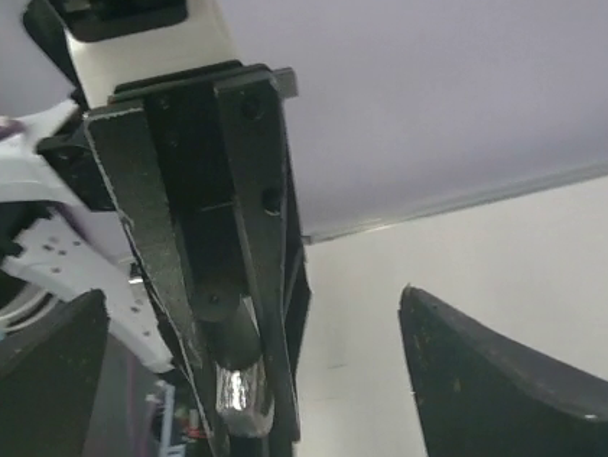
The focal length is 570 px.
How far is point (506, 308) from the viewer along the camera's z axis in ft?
2.258

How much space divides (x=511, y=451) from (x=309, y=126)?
0.720 m

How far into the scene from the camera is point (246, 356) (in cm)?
18.3

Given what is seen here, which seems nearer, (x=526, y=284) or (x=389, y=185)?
(x=526, y=284)

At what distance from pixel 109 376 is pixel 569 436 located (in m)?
0.787

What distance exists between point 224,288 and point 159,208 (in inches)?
1.41

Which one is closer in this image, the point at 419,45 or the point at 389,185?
the point at 419,45

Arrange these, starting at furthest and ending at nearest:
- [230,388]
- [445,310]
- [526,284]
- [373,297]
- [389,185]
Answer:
[389,185]
[373,297]
[526,284]
[230,388]
[445,310]

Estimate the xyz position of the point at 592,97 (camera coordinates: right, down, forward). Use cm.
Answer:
(38.4, -17.4, 78.3)

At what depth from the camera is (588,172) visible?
0.839 m

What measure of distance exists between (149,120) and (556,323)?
1.939ft

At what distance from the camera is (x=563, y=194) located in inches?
30.85

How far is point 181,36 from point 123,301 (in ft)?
1.308

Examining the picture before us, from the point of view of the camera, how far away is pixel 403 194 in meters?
0.887

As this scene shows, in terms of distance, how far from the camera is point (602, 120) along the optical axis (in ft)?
2.662

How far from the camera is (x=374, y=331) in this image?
713 millimetres

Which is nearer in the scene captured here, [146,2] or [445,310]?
[445,310]

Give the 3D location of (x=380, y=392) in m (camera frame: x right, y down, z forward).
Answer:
(0.087, 0.189, 0.656)

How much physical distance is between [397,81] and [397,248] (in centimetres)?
22.4

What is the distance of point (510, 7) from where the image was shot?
68.6cm

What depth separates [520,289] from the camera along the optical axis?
700mm

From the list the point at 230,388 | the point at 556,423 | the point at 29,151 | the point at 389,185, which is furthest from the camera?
the point at 389,185

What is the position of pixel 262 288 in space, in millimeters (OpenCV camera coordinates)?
(-15, 20, 192)
